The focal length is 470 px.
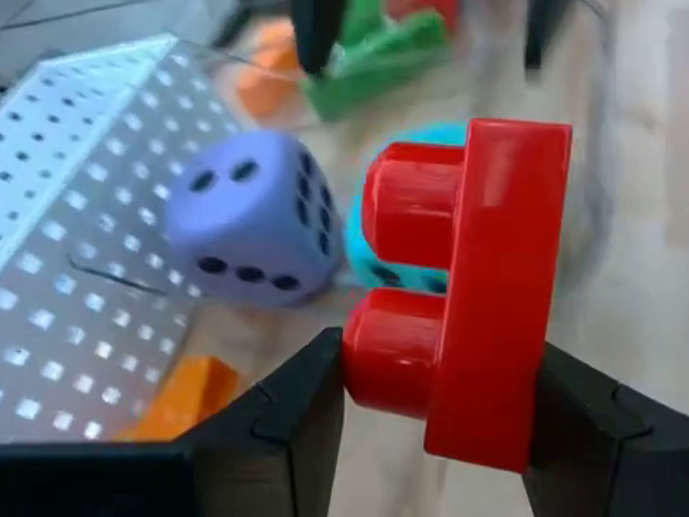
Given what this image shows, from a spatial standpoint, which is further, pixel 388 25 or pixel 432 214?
pixel 388 25

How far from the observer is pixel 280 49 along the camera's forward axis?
1.431ft

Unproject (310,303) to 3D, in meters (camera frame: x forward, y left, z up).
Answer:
(0.301, 0.021, -0.029)

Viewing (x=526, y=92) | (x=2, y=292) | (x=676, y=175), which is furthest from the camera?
(x=526, y=92)

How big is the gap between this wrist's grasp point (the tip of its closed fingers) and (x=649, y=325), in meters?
0.17

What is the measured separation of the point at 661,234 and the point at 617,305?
0.05 m

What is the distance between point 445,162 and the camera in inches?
3.52

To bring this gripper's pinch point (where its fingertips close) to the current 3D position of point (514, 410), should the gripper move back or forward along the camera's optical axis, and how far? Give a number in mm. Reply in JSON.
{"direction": "back", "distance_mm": 28}

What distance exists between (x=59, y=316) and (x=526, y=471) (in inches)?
9.77

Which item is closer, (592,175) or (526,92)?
(592,175)

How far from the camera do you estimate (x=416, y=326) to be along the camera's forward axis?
3.52 inches

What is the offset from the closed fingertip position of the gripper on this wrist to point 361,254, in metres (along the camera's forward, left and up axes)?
(0.102, 0.011, 0.022)

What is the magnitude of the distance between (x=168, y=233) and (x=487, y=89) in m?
0.25

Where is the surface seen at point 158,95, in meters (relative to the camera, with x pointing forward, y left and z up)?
(0.300, 0.116, 0.102)

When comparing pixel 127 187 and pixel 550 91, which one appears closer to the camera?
pixel 127 187

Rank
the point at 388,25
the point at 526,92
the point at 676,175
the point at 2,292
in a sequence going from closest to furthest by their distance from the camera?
the point at 2,292, the point at 676,175, the point at 526,92, the point at 388,25

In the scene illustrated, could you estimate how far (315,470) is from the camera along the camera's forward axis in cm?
7.4

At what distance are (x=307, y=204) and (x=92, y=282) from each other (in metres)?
0.13

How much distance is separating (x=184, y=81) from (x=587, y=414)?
0.32 meters

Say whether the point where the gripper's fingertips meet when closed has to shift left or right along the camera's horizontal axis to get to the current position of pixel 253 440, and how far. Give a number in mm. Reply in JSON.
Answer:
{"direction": "left", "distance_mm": 30}

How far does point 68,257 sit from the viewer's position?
25.5cm

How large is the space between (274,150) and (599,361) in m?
0.20

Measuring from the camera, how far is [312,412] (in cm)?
7.1

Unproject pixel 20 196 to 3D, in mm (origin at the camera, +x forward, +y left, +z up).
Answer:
(365, 241, 47)

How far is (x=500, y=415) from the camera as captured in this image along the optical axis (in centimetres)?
8.1

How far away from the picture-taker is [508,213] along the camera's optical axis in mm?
80

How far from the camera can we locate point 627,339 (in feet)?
0.70
